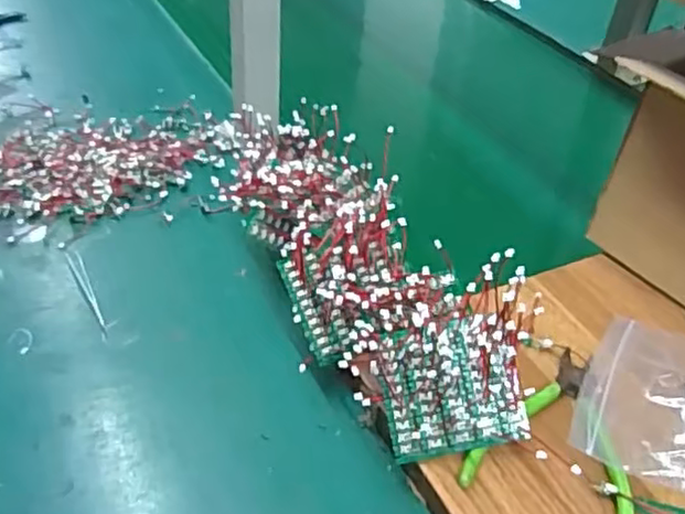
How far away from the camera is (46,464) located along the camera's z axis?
46.5 cm

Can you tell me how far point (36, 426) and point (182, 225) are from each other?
24.2 cm

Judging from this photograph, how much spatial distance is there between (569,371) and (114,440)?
1.073 ft

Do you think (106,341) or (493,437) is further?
(106,341)

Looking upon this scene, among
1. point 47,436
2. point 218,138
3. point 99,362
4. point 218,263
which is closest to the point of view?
point 47,436

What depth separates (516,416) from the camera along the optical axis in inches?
17.54

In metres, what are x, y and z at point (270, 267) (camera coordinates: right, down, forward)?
(-0.065, 0.009, 0.632)

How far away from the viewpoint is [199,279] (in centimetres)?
61.9

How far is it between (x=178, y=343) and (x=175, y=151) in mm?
258

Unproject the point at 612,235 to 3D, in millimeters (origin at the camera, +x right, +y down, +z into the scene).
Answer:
(235, -19, 610)

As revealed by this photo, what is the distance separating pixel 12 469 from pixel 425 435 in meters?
0.272

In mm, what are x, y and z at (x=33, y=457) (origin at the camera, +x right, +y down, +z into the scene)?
(-207, 134, 468)

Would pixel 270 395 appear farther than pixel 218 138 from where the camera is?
No

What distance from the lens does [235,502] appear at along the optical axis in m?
0.451

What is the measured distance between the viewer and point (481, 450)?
449 millimetres

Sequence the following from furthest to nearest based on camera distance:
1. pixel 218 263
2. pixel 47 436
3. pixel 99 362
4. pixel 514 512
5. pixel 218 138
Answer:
pixel 218 138 > pixel 218 263 > pixel 99 362 > pixel 47 436 > pixel 514 512

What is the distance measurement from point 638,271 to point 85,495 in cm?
46.5

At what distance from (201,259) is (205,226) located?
0.149 ft

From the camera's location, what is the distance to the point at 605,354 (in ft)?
1.696

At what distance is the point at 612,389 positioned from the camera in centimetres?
49.4

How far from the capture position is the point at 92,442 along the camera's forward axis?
1.578 feet

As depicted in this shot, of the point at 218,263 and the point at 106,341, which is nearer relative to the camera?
the point at 106,341

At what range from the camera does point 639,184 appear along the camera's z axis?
57.9 centimetres
